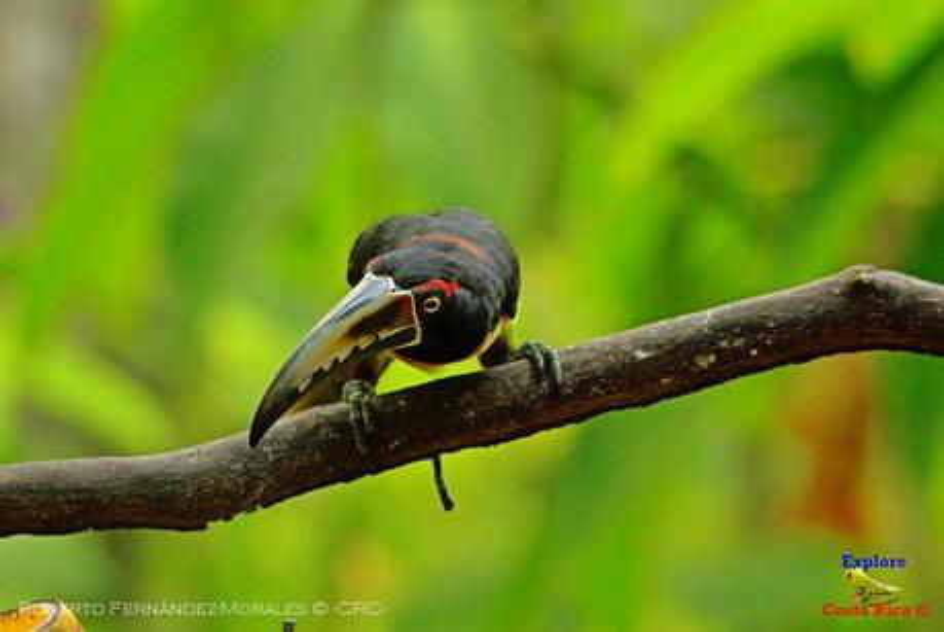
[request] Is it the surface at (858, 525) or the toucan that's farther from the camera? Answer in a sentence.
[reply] I'd go with the surface at (858, 525).
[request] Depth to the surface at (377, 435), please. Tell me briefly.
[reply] Roughly 94.6 cm from the viewpoint.
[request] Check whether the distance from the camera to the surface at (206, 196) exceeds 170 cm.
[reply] no
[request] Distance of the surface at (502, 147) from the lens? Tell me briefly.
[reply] 116.5 cm.
